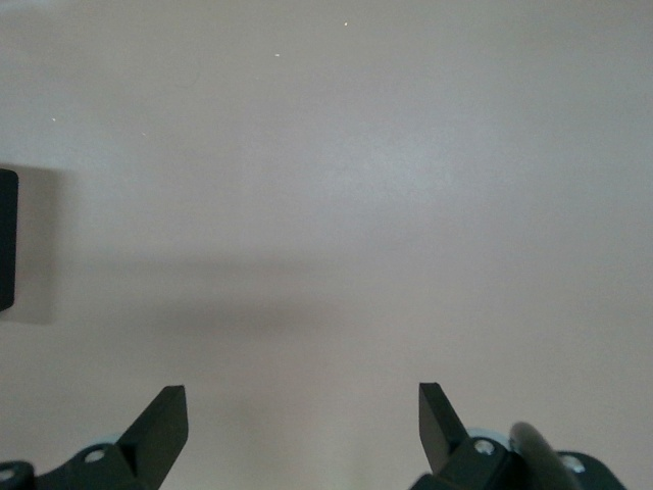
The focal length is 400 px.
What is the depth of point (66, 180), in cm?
62.2
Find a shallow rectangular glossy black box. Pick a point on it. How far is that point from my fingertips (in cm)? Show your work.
Where the fingertips would meet: pixel (303, 390), depth ~ 16.4 cm
Shallow rectangular glossy black box: pixel (7, 178), depth ~ 59.6 cm
Ahead = object depth - fingertip depth = 59.6 - 16.4 = 43.2 cm
Right of the fingertips ~ -47.9 cm
Down from the fingertips ~ -16.4 cm
Straight-line distance = sqrt(ahead**2 + right**2 + down**2) = sqrt(43.2**2 + (-47.9)**2 + (-16.4)**2) = 66.6 cm
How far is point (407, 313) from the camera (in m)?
0.644
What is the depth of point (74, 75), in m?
0.604
